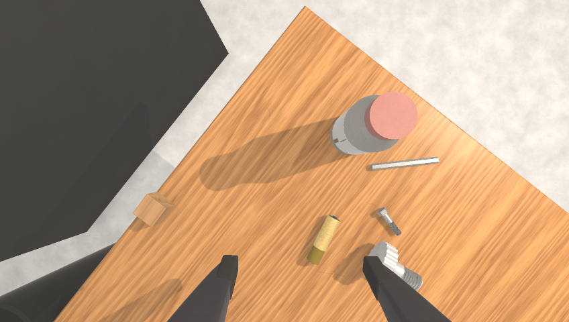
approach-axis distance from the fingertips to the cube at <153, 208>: 0.119 metres
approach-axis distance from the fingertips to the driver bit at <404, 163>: 0.138 metres
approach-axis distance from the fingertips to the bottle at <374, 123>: 0.030 metres
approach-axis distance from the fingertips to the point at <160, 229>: 0.137 metres
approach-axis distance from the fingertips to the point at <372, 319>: 0.111 metres
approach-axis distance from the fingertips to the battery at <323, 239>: 0.117 metres
